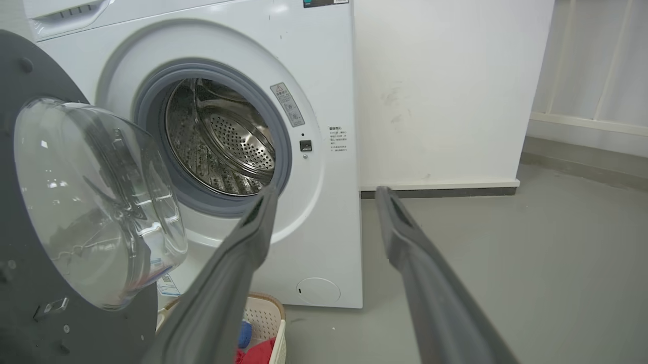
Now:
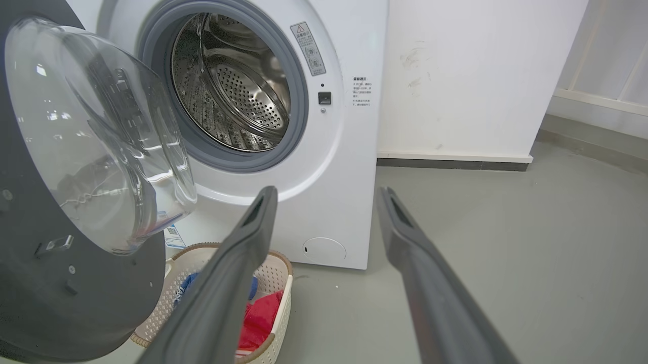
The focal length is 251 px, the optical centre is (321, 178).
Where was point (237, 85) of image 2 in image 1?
[229, 132]
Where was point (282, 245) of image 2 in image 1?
[274, 289]
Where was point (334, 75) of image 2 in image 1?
[312, 125]
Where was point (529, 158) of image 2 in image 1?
[517, 182]
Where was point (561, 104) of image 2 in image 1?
[541, 127]
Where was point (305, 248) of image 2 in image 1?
[298, 290]
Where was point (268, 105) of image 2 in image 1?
[259, 148]
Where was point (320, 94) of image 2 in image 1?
[301, 142]
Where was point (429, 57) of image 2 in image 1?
[408, 96]
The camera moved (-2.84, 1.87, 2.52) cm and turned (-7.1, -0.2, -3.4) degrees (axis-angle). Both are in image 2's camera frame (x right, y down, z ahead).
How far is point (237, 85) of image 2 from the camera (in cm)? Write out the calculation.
In image 1: (229, 132)
Lens distortion: small
With the camera's turn undone = (229, 132) rotated by (7.1, 0.2, 3.4) degrees = (231, 93)
Disparity in y = 93 - 85 = 8 px, too small to triangulate
Estimated depth ≈ 83.0 cm
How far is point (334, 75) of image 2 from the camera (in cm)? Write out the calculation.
In image 1: (312, 125)
Lens distortion: small
With the camera's turn undone = (312, 125) rotated by (7.1, 0.2, 3.4) degrees = (317, 91)
Disparity in x = 317 - 334 = -17 px
Pixels from centre = 317 - 321 = -4 px
Depth = (focal length · move right - pixels from centre · move ahead) / disparity = (251 · (-2.84) - (-4) · 2.52) / (-17) = (-712.84 - (-10.08)) / (-17) = -702.76 / (-17) = 41.3 cm
